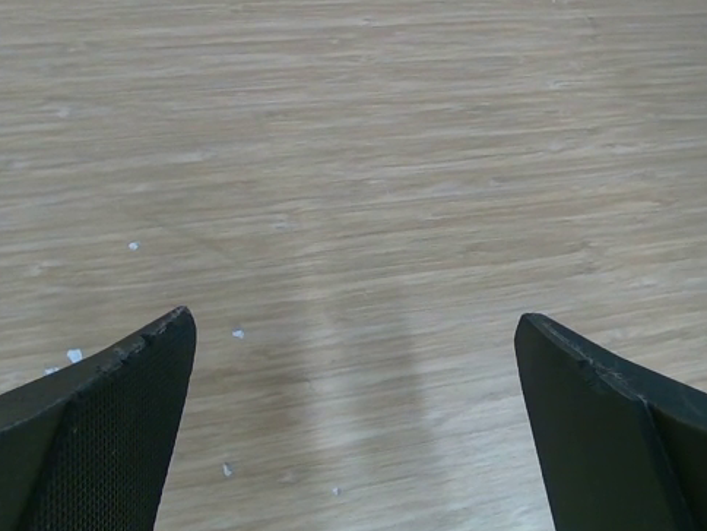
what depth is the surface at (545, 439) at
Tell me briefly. The surface at (545, 439) sits 12.8 cm from the camera.
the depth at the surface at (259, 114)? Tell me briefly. Along the camera's viewing axis, the surface at (259, 114) is 27.6 cm out.
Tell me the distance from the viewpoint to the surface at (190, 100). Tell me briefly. The depth of the surface at (190, 100) is 27.3 cm.
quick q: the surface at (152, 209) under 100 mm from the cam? Nope
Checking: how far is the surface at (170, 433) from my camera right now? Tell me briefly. In this image, the depth of the surface at (170, 433) is roughly 13.1 cm.
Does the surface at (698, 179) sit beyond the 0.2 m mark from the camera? Yep
